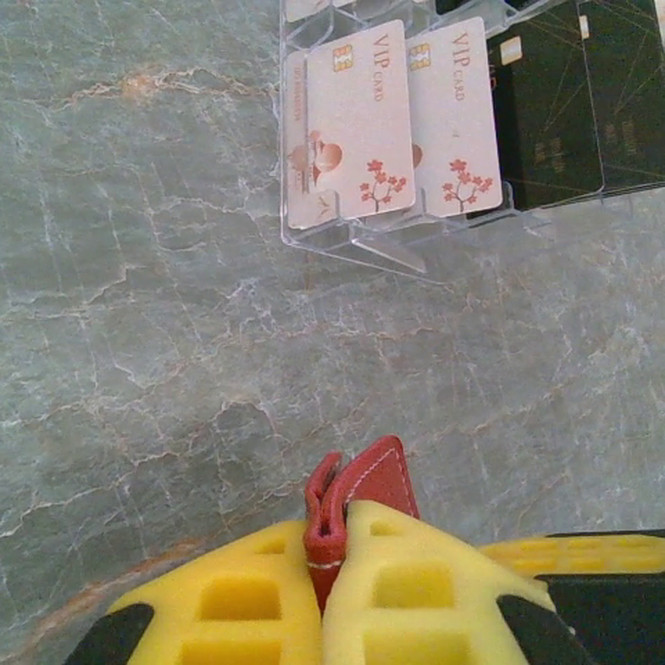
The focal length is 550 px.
the rack at x=369, y=243 L/R: Right.
depth at the rack at x=369, y=243: 24 centimeters.
fingertip distance (the wallet at x=362, y=478): 2 centimeters.
